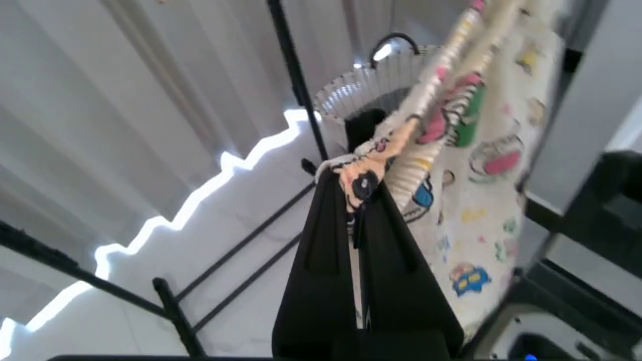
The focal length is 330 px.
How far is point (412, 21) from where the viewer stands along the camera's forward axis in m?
1.60

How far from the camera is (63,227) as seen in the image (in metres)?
1.17

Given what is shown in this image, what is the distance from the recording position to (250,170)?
146.0cm

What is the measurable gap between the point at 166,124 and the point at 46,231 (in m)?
0.54

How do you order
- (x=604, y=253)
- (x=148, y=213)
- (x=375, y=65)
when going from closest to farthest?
(x=604, y=253) < (x=375, y=65) < (x=148, y=213)

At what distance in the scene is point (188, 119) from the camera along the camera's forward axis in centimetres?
124.8

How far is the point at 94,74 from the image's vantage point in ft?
3.18

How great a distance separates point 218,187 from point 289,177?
1.040 ft

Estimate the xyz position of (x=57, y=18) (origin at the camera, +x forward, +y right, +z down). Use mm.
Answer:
(848, -665, -425)

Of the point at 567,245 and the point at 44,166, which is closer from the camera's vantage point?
the point at 567,245

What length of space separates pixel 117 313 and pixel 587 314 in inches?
52.69

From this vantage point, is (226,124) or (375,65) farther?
(226,124)

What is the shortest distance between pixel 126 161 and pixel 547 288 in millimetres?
1257

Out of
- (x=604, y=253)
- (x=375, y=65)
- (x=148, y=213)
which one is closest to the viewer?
(x=604, y=253)

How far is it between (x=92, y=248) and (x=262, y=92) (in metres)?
0.91

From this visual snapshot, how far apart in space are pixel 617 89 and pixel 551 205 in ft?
1.36

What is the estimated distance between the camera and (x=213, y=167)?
1434 mm

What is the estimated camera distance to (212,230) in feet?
4.31

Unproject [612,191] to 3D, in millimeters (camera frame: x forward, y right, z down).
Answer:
(508, 469, 14)

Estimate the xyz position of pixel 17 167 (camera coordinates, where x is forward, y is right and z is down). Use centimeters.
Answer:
(98.8, -89.5, -4.3)

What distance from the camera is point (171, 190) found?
1.35 m

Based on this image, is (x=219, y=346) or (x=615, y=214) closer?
(x=615, y=214)

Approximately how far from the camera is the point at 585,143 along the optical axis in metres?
0.77
